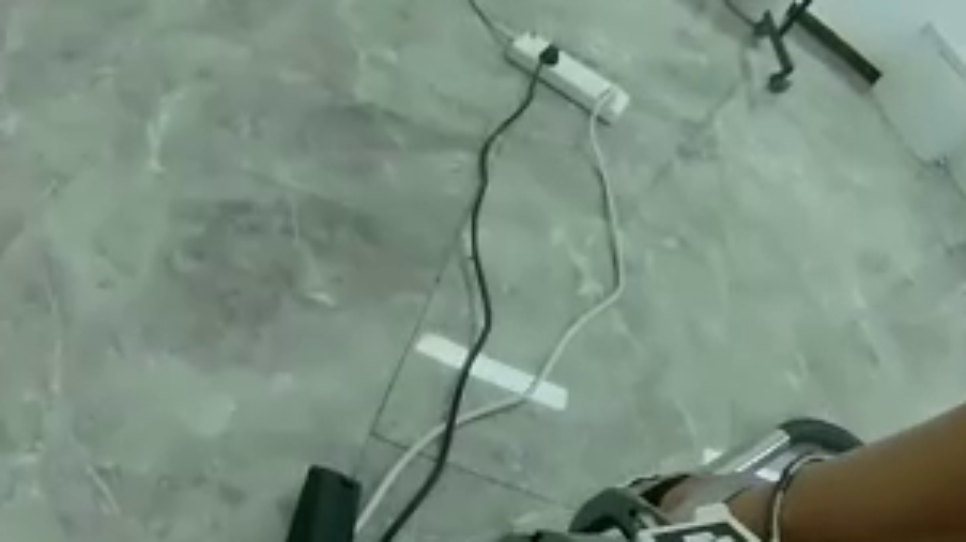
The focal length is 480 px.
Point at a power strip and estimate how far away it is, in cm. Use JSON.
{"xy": [569, 81], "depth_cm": 81.8}
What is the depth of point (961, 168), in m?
2.138
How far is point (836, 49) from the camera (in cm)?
236.1
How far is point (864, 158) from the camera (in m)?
1.489
